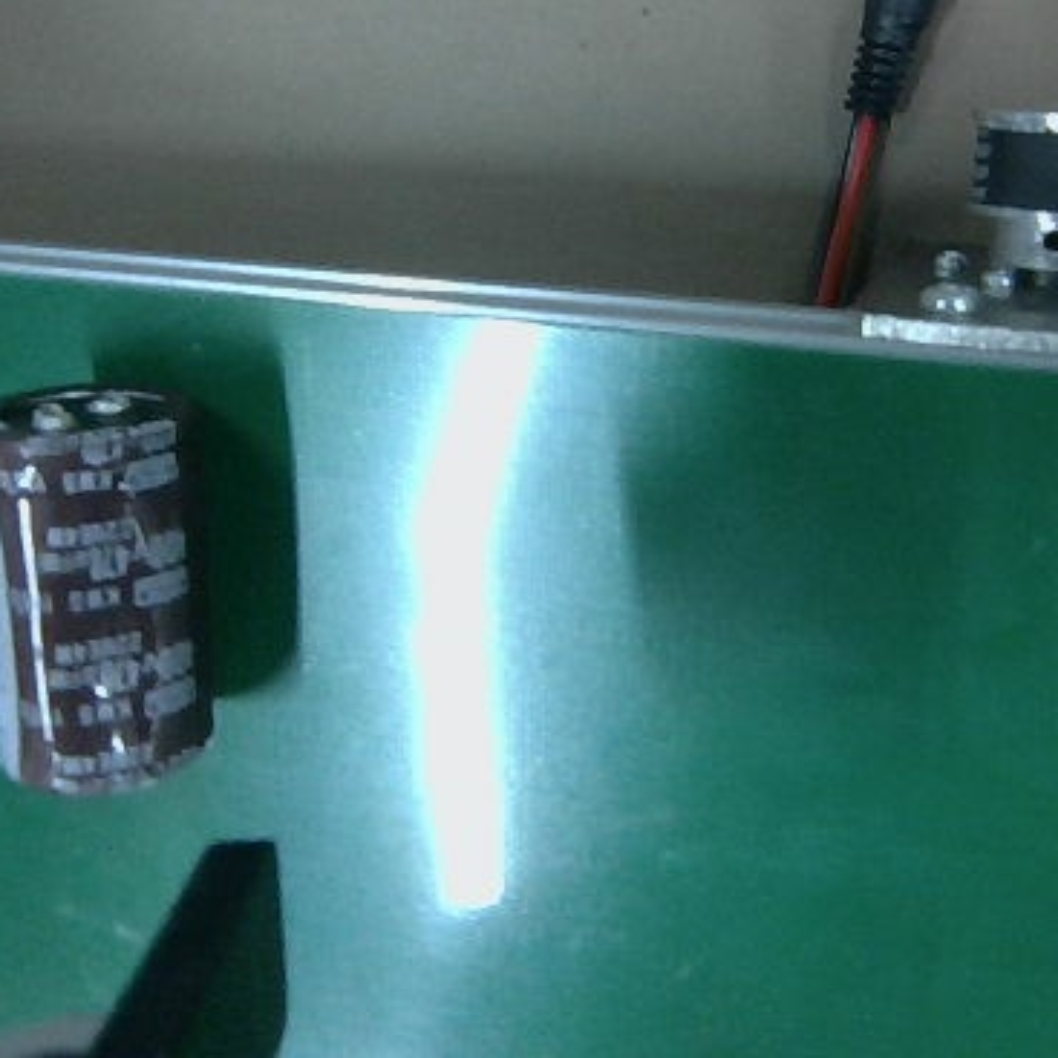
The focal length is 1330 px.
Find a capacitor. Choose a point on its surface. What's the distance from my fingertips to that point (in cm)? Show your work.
Where the fingertips would meet: pixel (681, 858), depth ≈ 16.0 cm
Capacitor: pixel (85, 517), depth ≈ 18.2 cm
Ahead = object depth - fingertip depth = 18.2 - 16.0 = 2.2 cm
Right of the fingertips ≈ -8.0 cm
Down from the fingertips ≈ -3.8 cm
Total distance = sqrt(ahead^2 + right^2 + down^2) = sqrt(2.2^2 + (-8.0)^2 + (-3.8)^2) = 9.1 cm
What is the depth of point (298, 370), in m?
0.192
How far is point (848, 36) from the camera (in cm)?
22.3
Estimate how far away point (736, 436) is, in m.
0.173
